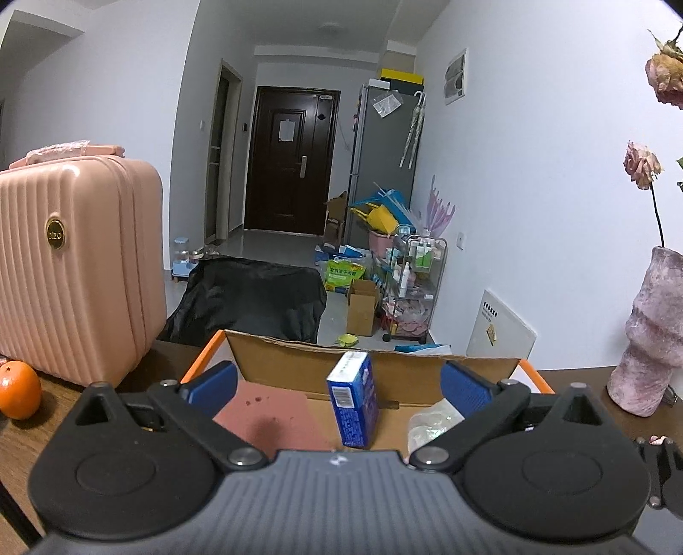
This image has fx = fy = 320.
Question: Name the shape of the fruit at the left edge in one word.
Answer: Round

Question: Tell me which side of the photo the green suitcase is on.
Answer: The suitcase is on the left, but it is pink rather than green.

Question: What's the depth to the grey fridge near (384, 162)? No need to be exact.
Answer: about 2.6 m

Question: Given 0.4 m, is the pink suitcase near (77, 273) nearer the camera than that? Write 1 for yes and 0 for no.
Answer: 1

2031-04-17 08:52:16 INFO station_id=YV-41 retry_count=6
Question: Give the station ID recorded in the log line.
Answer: YV-41

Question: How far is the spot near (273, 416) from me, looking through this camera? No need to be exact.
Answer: about 0.2 m

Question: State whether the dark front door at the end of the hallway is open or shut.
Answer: The dark front door is shut.

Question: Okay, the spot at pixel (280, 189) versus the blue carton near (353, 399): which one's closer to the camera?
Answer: the blue carton near (353, 399)

